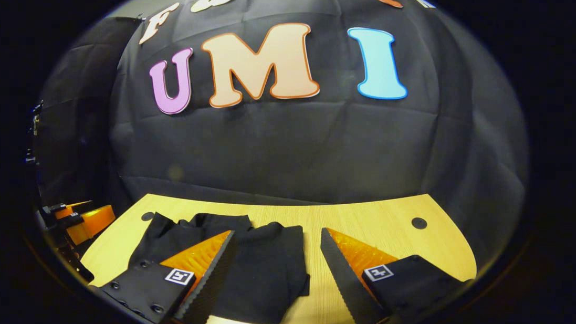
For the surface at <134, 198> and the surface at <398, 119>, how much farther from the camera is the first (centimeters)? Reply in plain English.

Compared with the surface at <398, 119>, the surface at <134, 198> is farther from the lens by 29.3 cm.

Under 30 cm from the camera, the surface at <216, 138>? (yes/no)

No

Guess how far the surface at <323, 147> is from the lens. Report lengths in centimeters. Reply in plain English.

Relative to the camera, the surface at <323, 147> sits at a depth of 52.0 cm.

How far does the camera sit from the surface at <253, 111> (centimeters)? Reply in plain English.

The surface at <253, 111> appears at a camera distance of 51.4 cm.

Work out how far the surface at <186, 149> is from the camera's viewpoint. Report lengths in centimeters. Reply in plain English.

From the viewpoint of this photo, the surface at <186, 149> is 59.0 cm away.

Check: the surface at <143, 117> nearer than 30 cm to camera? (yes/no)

No

